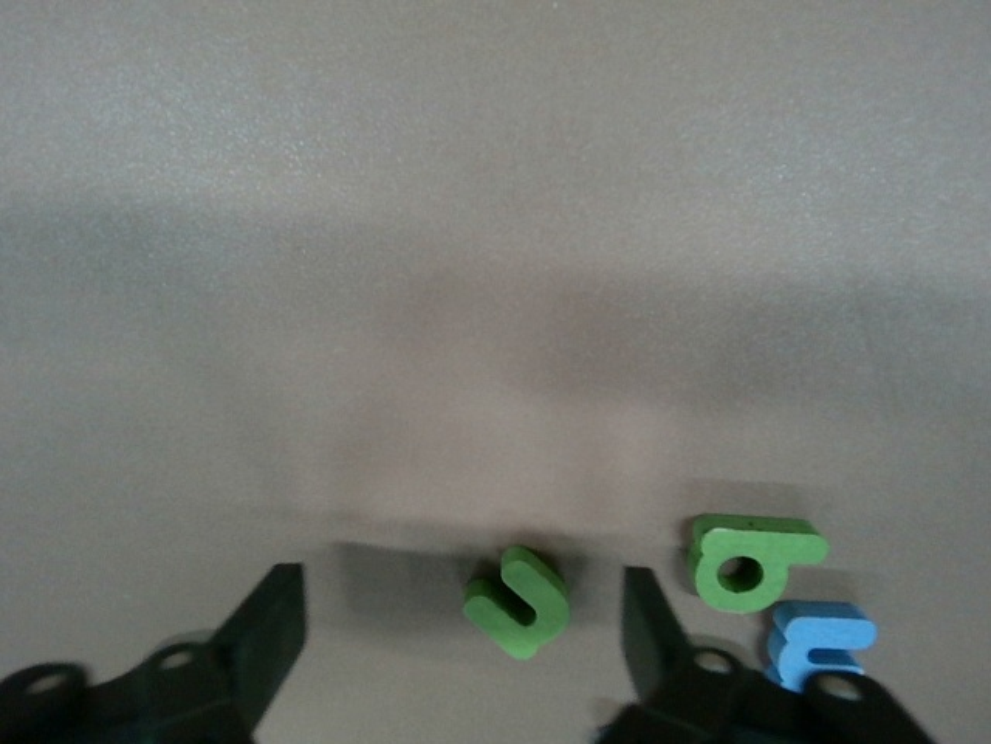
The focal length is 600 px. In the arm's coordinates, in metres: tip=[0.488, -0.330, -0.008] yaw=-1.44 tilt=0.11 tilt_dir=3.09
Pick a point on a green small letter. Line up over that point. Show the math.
Green small letter: at (519, 600)
Spot straight below the gripper: (462, 605)
Error right in the image ≈ 0.015 m
Error up in the image ≈ 0.001 m
Image right, in the arm's axes = (cos(yaw), sin(yaw)) = (cos(-1.44), sin(-1.44)) = (0.130, -0.991)
Image up, in the arm's axes = (-sin(yaw), cos(yaw)) = (0.991, 0.130)
Move = error right * image right + error up * image up = 0.015 * (0.130, -0.991) + 0.001 * (0.991, 0.130) = (0.003, -0.015) m
New position = tip + move = (0.488, -0.330) + (0.003, -0.015) = (0.491, -0.345) m
Length of the move = sqrt(0.003^2 + (-0.015)^2) = 0.015 m
Lined up before the move (within 0.02 m)? 0.015 < 0.02, so yes
